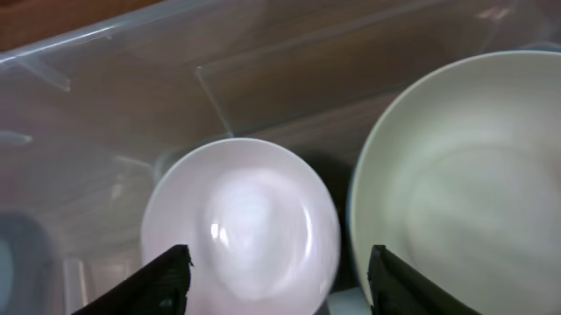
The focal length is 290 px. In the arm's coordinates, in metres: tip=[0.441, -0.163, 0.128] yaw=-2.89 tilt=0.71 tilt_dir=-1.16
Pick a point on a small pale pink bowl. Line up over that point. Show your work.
Small pale pink bowl: at (241, 218)
Spot straight below the gripper: (299, 242)
Gap right in the picture ≈ -0.043 m
Gap up in the picture ≈ 0.016 m
Picture right, in the arm's axes = (cos(yaw), sin(yaw)) = (cos(-2.89), sin(-2.89)) = (-0.969, -0.249)
Picture up, in the arm's axes = (-sin(yaw), cos(yaw)) = (0.249, -0.969)
Move = gap right × picture right + gap up × picture up = -0.043 × (-0.969, -0.249) + 0.016 × (0.249, -0.969) = (0.046, -0.005) m
New position = tip + move = (0.441, -0.163) + (0.046, -0.005) = (0.487, -0.168) m
Distance to move = √(0.046² + (-0.005)²) = 0.046 m
Lined up before the move (within 0.02 m)? 0.046 ≥ 0.02, so no
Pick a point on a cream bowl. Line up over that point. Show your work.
Cream bowl: at (464, 192)
Spot straight below the gripper: (299, 242)
Gap right in the picture ≈ 0.105 m
Gap up in the picture ≈ 0.033 m
Picture right, in the arm's axes = (cos(yaw), sin(yaw)) = (cos(-2.89), sin(-2.89)) = (-0.969, -0.249)
Picture up, in the arm's axes = (-sin(yaw), cos(yaw)) = (0.249, -0.969)
Move = gap right × picture right + gap up × picture up = 0.105 × (-0.969, -0.249) + 0.033 × (0.249, -0.969) = (-0.094, -0.058) m
New position = tip + move = (0.441, -0.163) + (-0.094, -0.058) = (0.347, -0.221) m
Distance to move = √((-0.094)² + (-0.058)²) = 0.110 m
Lined up before the move (within 0.02 m)? 0.110 ≥ 0.02, so no
